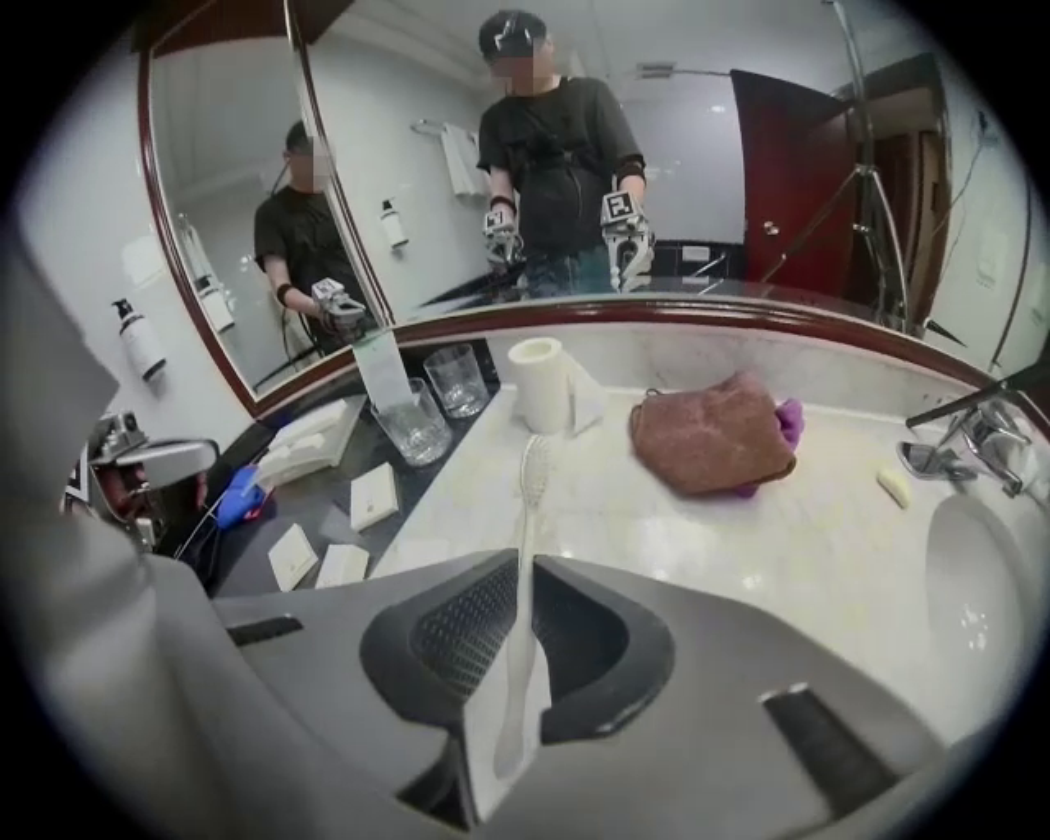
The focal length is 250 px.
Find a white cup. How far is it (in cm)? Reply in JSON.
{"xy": [537, 383], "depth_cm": 27.2}
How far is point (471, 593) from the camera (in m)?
0.071
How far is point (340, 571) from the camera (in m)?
0.187
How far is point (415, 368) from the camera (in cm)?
46.4
